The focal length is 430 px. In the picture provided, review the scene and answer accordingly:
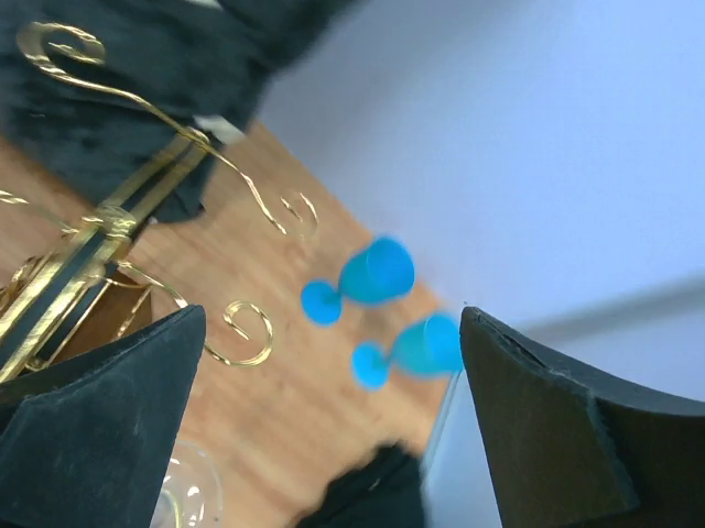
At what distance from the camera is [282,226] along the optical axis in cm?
68.4

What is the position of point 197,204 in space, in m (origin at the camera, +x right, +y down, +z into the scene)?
(-0.185, -0.070, 0.524)

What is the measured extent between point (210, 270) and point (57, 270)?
0.37 meters

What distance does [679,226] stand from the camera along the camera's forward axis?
0.56 metres

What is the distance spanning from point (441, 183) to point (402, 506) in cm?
46.4

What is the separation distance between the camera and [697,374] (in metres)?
0.52

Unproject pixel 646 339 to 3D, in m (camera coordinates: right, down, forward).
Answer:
(0.422, 0.111, 0.603)

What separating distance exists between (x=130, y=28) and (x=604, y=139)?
531 mm

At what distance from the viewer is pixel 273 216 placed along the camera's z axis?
680 mm

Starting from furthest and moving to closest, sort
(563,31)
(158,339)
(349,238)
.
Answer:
(349,238) > (563,31) > (158,339)

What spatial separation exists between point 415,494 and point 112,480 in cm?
56.7

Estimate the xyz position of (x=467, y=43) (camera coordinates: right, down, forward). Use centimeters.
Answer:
(14.6, -26.9, 52.5)

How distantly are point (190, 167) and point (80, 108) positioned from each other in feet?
0.50

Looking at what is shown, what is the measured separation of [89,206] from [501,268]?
2.030 feet

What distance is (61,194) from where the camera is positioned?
1.677 ft

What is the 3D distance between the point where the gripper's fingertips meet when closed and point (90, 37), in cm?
34.7

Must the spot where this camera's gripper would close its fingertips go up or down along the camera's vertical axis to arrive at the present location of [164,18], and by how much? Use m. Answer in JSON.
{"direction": "up", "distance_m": 0.219}

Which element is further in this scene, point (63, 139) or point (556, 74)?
point (556, 74)

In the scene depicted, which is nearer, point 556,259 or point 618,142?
point 618,142

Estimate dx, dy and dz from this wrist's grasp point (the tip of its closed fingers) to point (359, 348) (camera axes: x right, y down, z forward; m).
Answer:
(0.023, 0.118, 0.532)

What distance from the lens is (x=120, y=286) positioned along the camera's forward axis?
501mm

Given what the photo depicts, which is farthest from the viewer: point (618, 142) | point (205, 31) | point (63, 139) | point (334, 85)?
point (334, 85)

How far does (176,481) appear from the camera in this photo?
0.47 meters

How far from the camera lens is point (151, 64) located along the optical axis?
373 millimetres

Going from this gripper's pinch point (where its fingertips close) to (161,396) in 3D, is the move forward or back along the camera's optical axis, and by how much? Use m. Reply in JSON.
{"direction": "back", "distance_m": 0.033}

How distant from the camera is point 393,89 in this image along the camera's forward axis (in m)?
0.60
